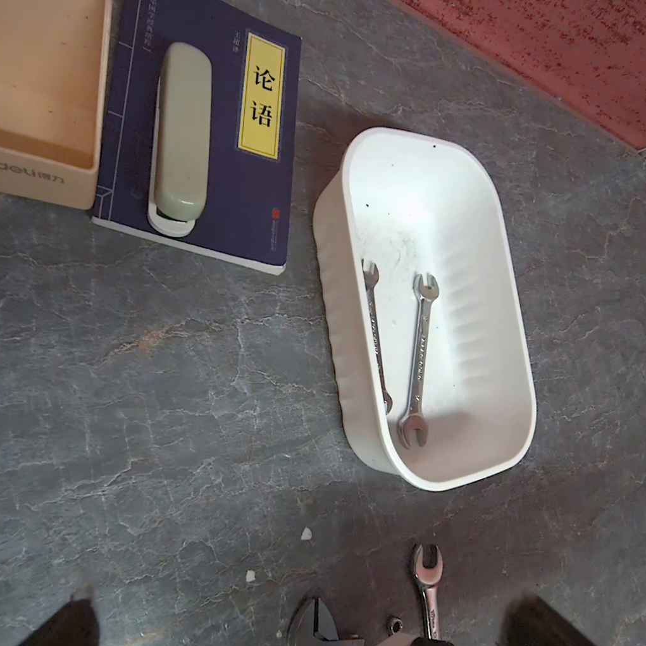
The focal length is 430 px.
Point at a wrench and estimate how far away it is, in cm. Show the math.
Pixel: (414, 428)
Edges: (412, 446), (425, 274)
Span in the image = √((425 − 412)² + (446 − 274)²) = 172 px
Actual span ≈ 15.0 cm
Depth = focal length × actual span / span in the image = 430 × 15.0 / 172 = 37.5 cm
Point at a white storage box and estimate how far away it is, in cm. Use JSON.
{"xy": [409, 204], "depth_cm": 39.3}
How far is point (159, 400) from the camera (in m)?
0.275
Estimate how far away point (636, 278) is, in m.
0.602
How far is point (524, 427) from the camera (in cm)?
34.9
